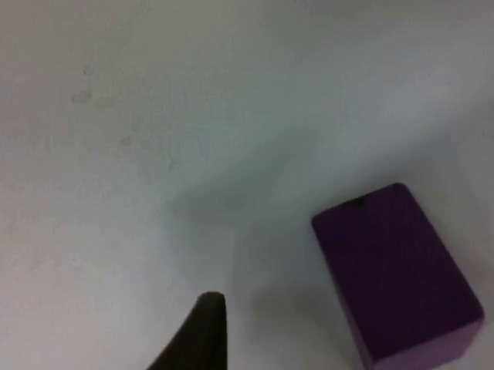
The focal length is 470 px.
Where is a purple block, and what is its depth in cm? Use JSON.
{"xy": [414, 311], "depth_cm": 11.1}
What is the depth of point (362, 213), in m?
0.129
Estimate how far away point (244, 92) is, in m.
0.132
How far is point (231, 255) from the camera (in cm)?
13.8
